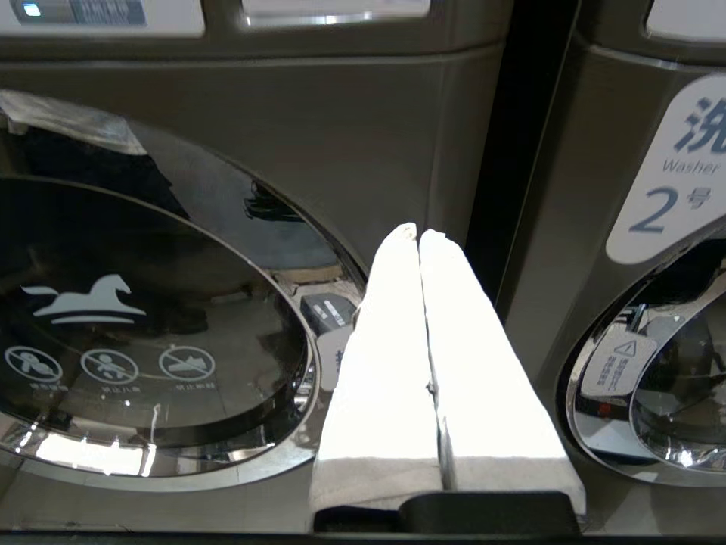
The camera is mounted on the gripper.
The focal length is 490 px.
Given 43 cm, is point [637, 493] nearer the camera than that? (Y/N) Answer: N
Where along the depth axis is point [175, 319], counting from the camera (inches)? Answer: 18.0 in, roughly.
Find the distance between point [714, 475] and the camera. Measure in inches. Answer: Depth: 24.8 in.
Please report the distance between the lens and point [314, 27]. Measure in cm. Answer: Looks like 26.9 cm.
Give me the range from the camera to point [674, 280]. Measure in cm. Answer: That's 40.2 cm.
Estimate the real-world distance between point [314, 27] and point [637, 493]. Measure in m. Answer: About 0.748 m.
